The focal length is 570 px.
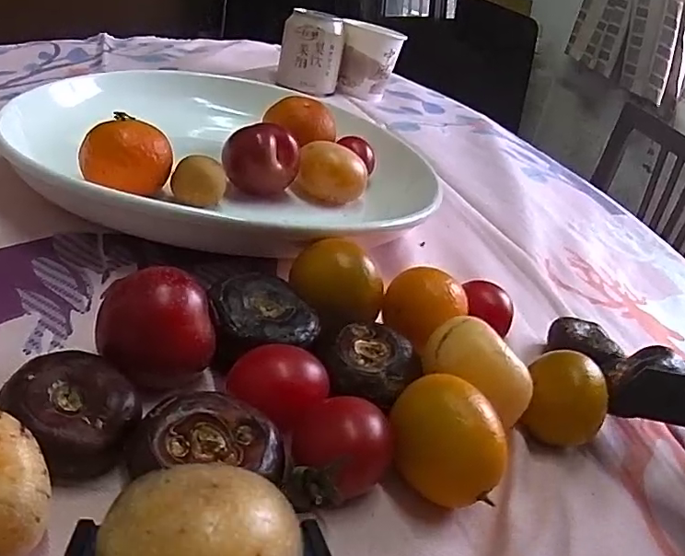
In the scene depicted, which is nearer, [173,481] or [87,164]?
[173,481]

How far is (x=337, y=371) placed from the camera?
0.605 ft

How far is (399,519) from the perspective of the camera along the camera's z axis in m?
0.16

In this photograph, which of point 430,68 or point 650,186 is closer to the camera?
point 650,186

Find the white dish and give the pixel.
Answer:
[57, 156]

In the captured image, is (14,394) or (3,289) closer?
(14,394)

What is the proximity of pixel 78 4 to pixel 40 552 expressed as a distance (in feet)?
4.18

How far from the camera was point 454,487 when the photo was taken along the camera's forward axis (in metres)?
0.16

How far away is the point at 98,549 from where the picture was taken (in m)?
0.09

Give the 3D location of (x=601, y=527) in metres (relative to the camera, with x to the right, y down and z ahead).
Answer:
(0.100, 0.081, 0.177)

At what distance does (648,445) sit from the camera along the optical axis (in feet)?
0.75

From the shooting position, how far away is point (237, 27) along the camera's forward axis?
1.21 meters

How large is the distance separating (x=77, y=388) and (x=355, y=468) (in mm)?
81

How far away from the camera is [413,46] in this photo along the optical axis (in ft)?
4.74

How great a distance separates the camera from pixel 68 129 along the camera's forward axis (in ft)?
1.04

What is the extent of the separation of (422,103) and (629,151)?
1.09 meters

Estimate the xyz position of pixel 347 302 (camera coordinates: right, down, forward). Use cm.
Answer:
(0.2, 0.9, 21.6)

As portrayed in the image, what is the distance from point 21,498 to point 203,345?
78 millimetres
